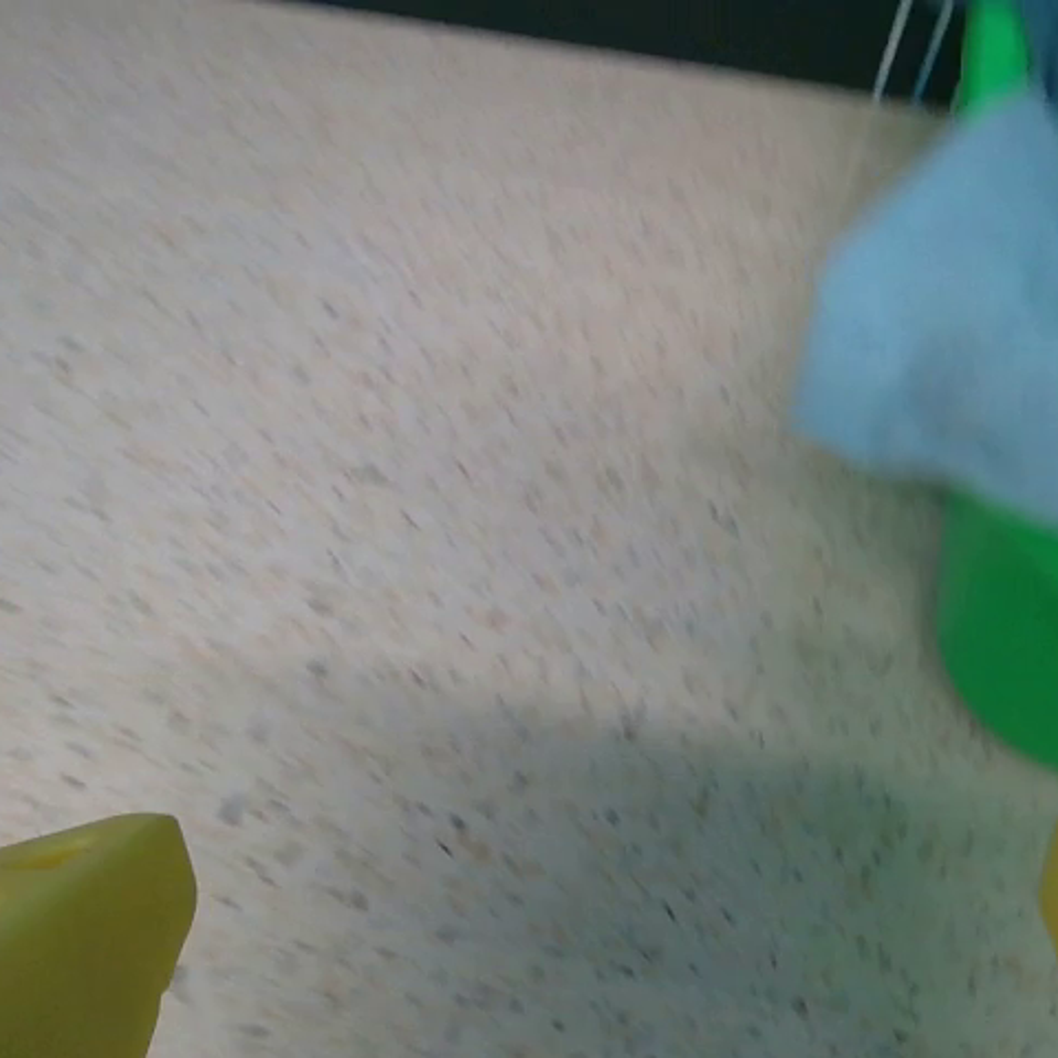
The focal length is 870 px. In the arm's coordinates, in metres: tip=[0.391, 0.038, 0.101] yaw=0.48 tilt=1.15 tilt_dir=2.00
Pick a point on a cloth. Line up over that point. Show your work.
Cloth: pixel (973, 362)
Where the gripper would land: (563, 1024)
Offset right in the image: about 0.052 m
Offset up in the image: about 0.068 m
Image right, in the arm's axes = (cos(yaw), sin(yaw)) = (cos(0.48), sin(0.48)) = (0.887, 0.462)
Image up, in the arm's axes = (-sin(yaw), cos(yaw)) = (-0.462, 0.887)
Move = offset right * image right + offset up * image up = 0.052 * (0.887, 0.462) + 0.068 * (-0.462, 0.887) = (0.015, 0.084) m
Goal = tip + move = (0.391, 0.038) + (0.015, 0.084) = (0.406, 0.122) m
Distance to move = sqrt(0.015^2 + 0.084^2) = 0.085 m
Already lined up (within 0.02 m)? 0.085 >= 0.02, so no
